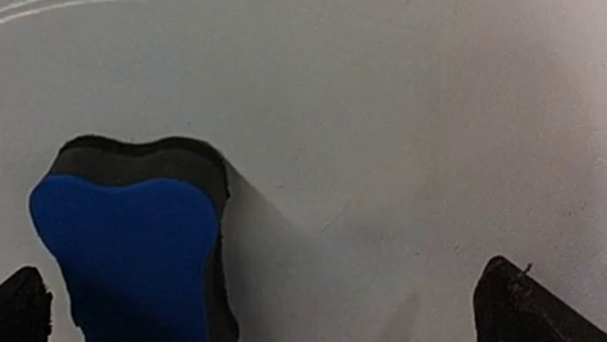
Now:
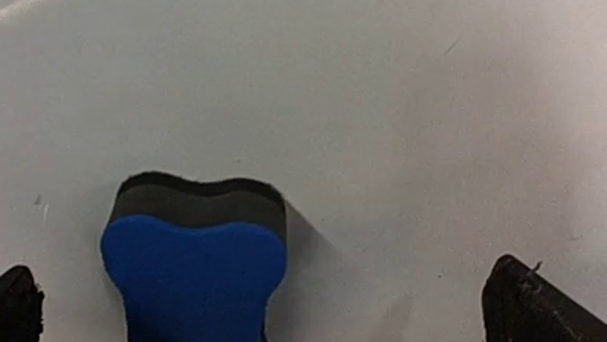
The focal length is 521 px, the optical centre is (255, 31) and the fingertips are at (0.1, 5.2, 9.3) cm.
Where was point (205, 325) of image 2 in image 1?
[142, 291]
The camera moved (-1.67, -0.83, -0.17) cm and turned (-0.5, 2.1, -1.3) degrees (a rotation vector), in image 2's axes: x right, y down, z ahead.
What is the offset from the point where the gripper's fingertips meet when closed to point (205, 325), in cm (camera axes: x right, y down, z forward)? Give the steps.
In image 1: (142, 291)
Lens distortion: large, but it has little effect on this depth
Corrected for the turn = (142, 291) rotated by (0.5, -2.1, 1.3) degrees = (117, 285)
Disparity in x = 117 - 205 = -88 px
Pixels from centre = 117 - 255 = -138 px
Depth = (focal length × move right - pixels from centre × move ahead) / disparity = (521 × (-1.67) - (-138) × (-0.17)) / (-88) = (-870.07 - 23.46) / (-88) = -893.53 / (-88) = 10.2 cm
Right of the camera ≈ -1.1 cm
Down from the camera ≈ 6.5 cm
From the fingertips = (right, down, depth) - fingertips = (-1.1, 6.5, 10.2) - (0.1, 5.2, 9.3) = (-1.2, 1.3, 0.9) cm
If I closed now, would that point be between the fingertips? maybe
